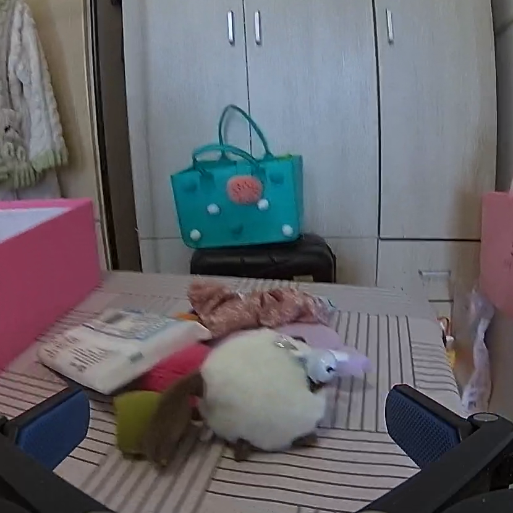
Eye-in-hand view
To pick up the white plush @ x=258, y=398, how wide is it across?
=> ~67 mm
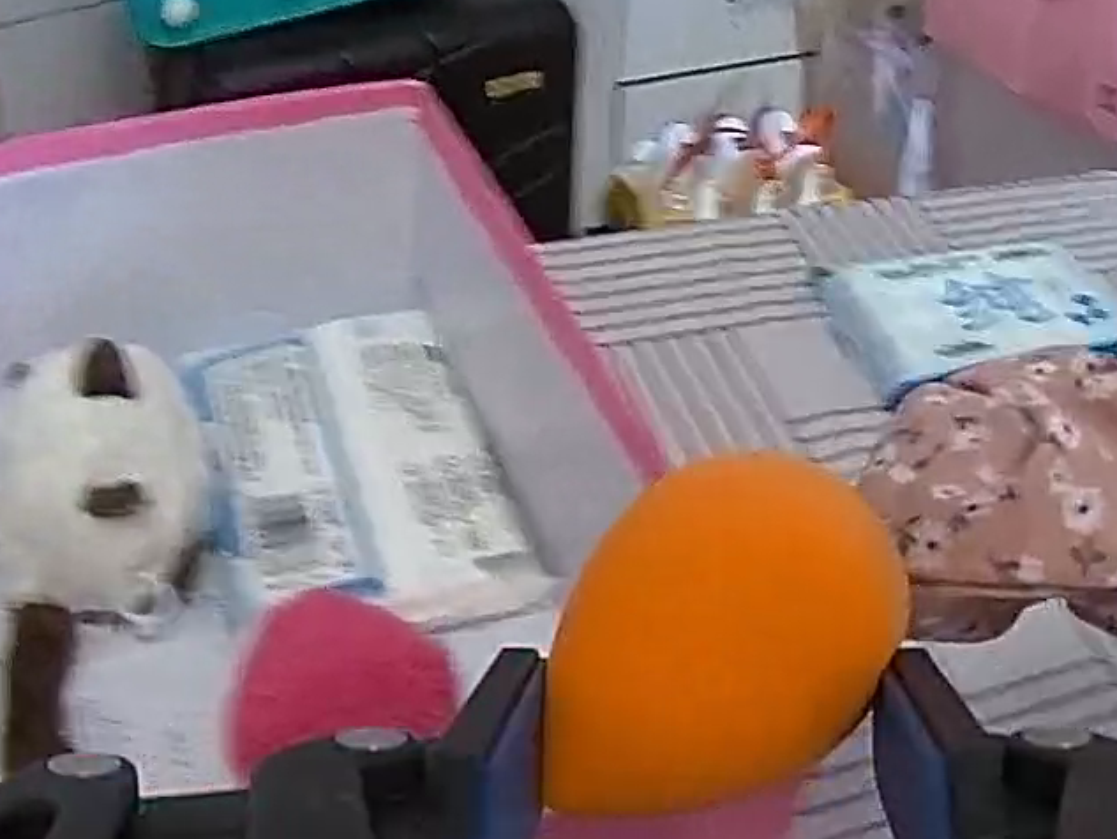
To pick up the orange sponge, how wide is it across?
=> ~39 mm
